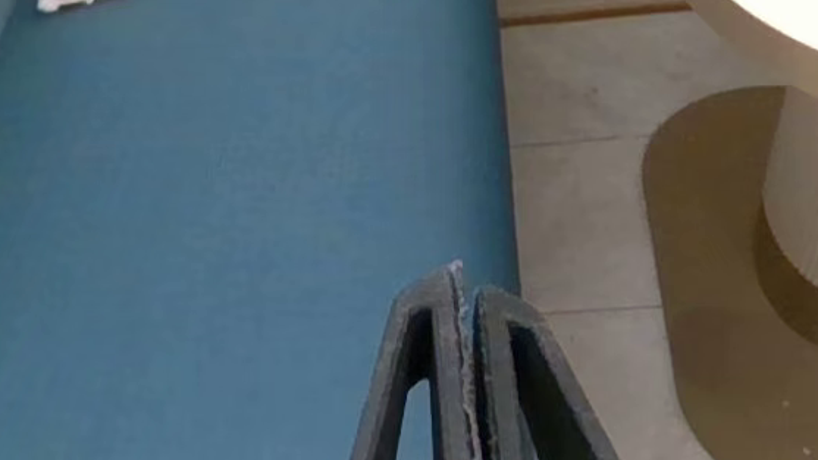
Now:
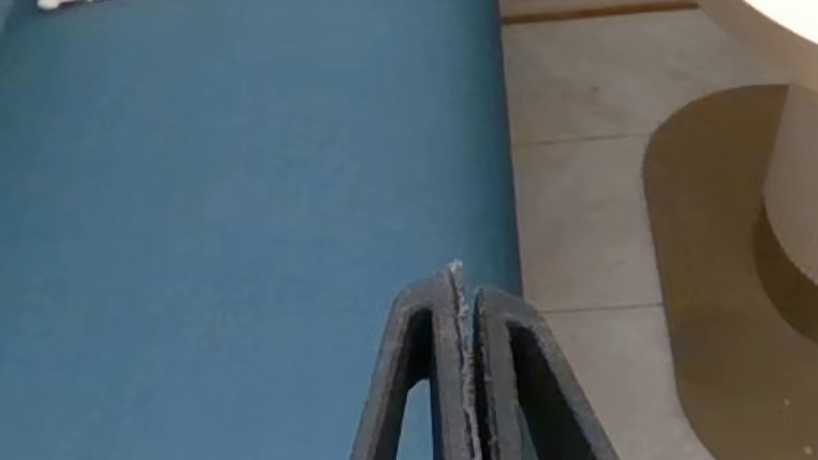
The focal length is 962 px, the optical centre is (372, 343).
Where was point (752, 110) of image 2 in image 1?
[750, 112]
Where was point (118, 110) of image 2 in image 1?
[117, 113]
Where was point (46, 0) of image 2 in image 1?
[45, 3]
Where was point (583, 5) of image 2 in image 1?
[582, 7]
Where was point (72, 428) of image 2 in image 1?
[72, 430]
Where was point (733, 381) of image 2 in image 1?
[732, 382]
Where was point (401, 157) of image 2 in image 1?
[400, 159]
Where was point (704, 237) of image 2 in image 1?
[703, 238]
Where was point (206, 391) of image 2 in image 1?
[205, 393]
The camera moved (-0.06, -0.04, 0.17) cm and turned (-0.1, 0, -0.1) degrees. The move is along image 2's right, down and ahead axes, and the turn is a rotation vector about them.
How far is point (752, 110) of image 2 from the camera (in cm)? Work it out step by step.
Match in image 1: (750, 112)
Lens distortion: small
Without the rotation = (750, 112) rotated by (0.1, 0, 0.1) degrees = (751, 111)
Disparity in x = 751 − 752 = -1 px, too small to triangulate
Depth by eye ≈ 153.3 cm
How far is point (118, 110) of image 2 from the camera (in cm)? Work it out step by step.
Match in image 1: (117, 113)
Lens distortion: small
Without the rotation = (117, 113) rotated by (0.1, 0, 0.1) degrees = (117, 111)
Disparity in x = 117 − 118 = -1 px, too small to triangulate
Depth by eye ≈ 92.6 cm
